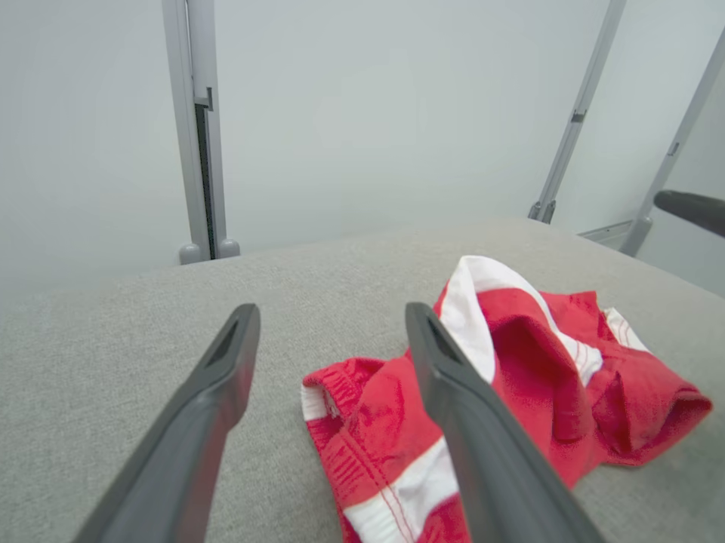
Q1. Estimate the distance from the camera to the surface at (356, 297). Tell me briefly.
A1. The surface at (356, 297) is at a depth of 33.9 cm.

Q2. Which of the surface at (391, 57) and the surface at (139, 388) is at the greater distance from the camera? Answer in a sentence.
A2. Checking the surface at (391, 57) against the surface at (139, 388), the farther from the camera turns out to be the surface at (391, 57).

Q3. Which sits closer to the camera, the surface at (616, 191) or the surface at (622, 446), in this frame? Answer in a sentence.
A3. The surface at (616, 191) and the surface at (622, 446) differ in depth, and the closer of them is the surface at (622, 446).

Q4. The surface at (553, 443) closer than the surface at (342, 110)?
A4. Yes.

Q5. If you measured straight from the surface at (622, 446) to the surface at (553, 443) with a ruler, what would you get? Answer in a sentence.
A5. distance from the surface at (622, 446) to the surface at (553, 443) is roughly 4.5 cm

